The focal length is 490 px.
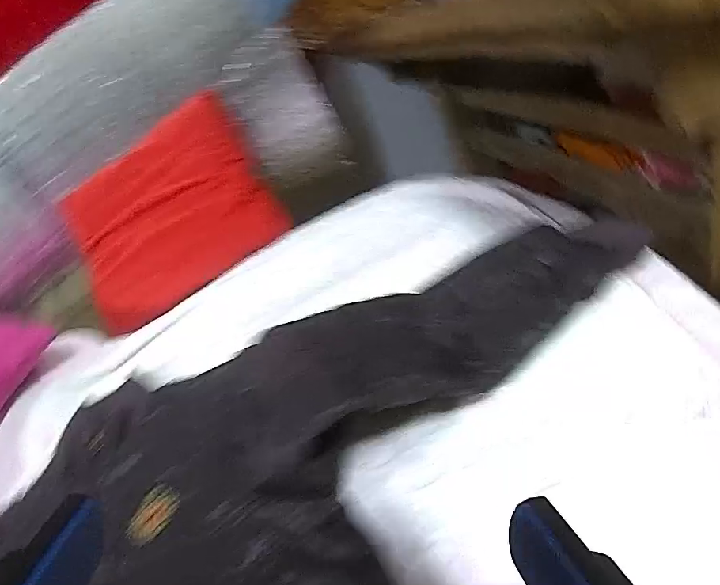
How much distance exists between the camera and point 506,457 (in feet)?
0.921

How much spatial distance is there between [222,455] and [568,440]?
254 millimetres

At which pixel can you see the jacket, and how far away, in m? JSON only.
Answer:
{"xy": [232, 510], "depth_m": 0.304}

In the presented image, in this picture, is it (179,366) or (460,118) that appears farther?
(460,118)

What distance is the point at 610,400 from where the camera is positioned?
28.0cm

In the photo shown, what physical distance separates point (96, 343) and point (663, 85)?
2.751 ft

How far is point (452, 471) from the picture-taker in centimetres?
29.0

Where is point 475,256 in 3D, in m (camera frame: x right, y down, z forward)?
(0.103, -0.033, 0.427)

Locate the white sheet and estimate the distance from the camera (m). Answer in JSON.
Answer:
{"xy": [649, 471], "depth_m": 0.229}

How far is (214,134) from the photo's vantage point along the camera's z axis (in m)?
0.851

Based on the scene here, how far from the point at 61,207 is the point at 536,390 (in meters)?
0.963

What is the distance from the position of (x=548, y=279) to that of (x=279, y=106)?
725mm

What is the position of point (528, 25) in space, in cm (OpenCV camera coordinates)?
(12.0, -18.6, 28.6)

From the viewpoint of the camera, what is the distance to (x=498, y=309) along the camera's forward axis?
0.357 m

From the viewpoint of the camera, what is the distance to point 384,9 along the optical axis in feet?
1.741

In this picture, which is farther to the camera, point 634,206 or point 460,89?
point 460,89

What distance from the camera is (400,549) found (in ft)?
0.845

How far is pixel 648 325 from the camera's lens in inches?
12.39

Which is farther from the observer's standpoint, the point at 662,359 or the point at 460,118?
the point at 460,118
